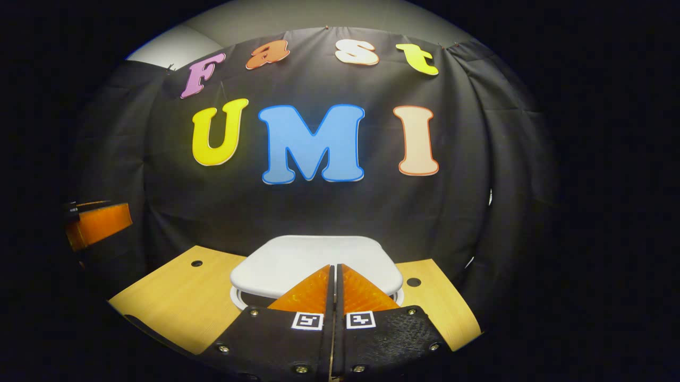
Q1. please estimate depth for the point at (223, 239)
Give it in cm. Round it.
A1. 57

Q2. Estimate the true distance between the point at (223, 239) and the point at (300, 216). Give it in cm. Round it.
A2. 37

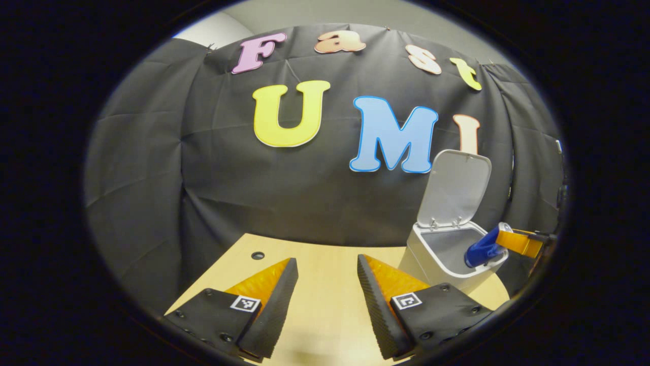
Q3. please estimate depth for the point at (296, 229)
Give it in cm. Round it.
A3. 75

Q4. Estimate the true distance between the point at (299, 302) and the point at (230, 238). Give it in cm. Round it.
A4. 61

